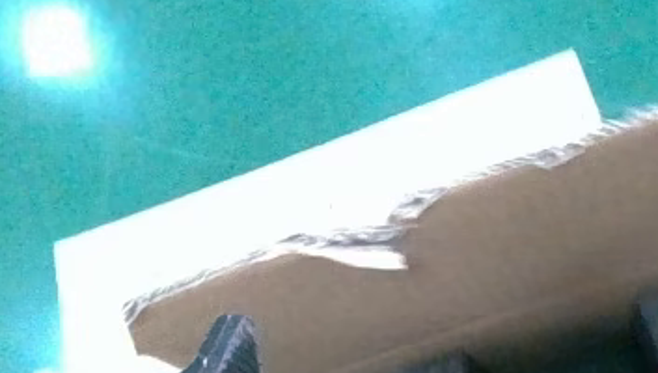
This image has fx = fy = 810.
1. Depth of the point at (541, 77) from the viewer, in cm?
45.0 cm
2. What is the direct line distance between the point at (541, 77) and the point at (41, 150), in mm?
317 mm
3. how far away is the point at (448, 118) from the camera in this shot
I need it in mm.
463 mm
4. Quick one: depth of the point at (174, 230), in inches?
19.9 in
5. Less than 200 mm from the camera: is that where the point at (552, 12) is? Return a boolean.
False
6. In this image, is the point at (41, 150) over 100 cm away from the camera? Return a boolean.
False
